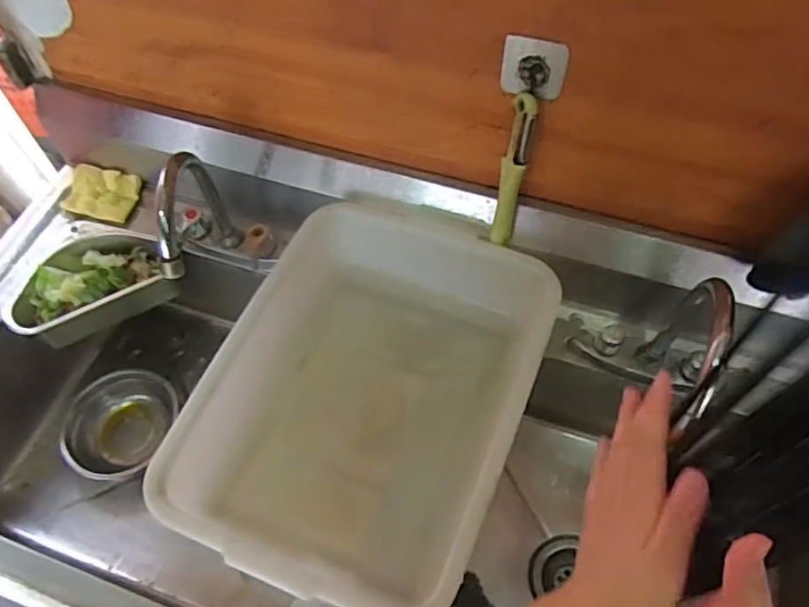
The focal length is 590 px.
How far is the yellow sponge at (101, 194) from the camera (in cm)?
83.2
